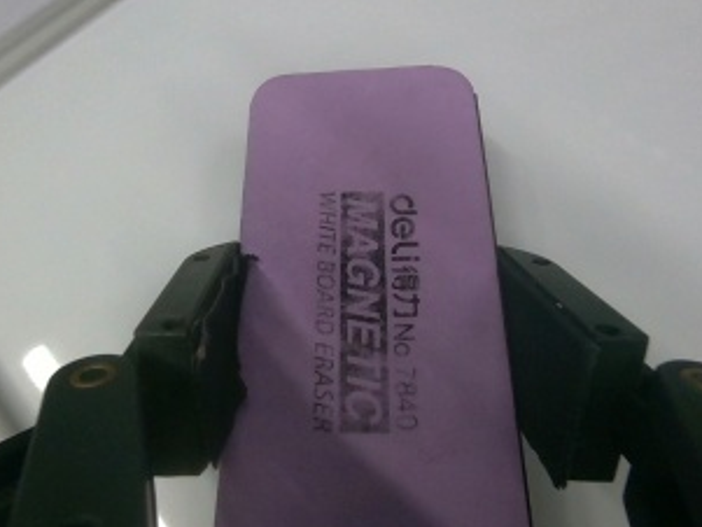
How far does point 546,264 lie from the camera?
8.8cm

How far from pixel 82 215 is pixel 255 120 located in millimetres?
72

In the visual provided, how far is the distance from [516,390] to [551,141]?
8.5 cm

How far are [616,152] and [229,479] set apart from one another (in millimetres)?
126

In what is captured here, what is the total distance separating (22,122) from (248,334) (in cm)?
12.5

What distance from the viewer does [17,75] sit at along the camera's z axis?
157mm

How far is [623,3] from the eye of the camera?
159 mm

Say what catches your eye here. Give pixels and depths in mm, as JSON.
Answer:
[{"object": "eraser", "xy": [378, 304], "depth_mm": 84}]

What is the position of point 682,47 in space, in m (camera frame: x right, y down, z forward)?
(0.095, -0.062, 0.152)

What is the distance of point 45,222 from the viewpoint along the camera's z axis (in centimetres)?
13.8

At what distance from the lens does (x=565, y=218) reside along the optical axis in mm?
133

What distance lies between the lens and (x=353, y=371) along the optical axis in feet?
0.264

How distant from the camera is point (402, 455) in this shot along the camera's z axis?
7.7 centimetres

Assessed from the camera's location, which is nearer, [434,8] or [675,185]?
[675,185]

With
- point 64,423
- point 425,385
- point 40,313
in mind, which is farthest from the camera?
point 40,313

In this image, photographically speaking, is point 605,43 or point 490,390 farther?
point 605,43

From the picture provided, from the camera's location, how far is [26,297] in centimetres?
13.0

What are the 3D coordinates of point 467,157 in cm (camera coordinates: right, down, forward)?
(2.1, -1.9, 9.3)
